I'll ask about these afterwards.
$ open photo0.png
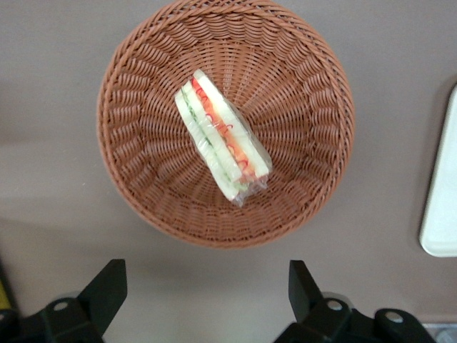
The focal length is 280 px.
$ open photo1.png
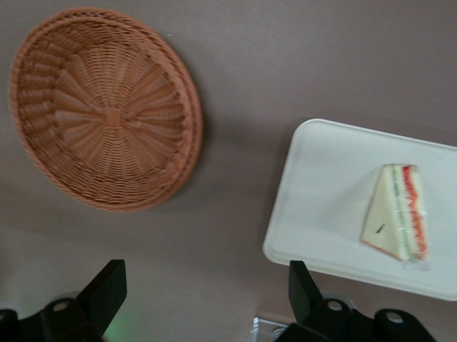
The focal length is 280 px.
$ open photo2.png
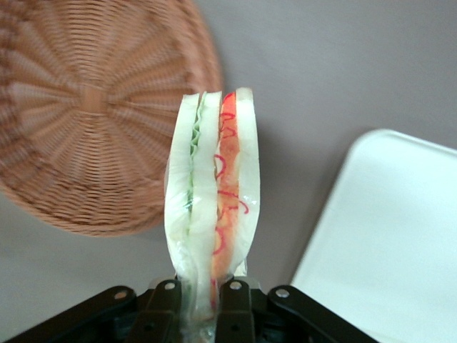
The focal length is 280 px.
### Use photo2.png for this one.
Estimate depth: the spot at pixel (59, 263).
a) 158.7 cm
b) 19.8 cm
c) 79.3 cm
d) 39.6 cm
d

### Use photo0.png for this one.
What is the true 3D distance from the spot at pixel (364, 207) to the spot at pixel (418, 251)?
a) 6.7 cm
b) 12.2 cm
b

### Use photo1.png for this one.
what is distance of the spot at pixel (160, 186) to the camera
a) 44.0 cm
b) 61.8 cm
a

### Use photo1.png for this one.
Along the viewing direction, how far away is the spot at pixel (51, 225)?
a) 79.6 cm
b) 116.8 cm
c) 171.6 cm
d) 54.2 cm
d

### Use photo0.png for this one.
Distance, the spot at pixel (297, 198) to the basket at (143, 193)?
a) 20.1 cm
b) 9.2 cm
a

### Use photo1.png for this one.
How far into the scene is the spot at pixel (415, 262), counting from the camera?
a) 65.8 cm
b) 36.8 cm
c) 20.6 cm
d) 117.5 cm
b

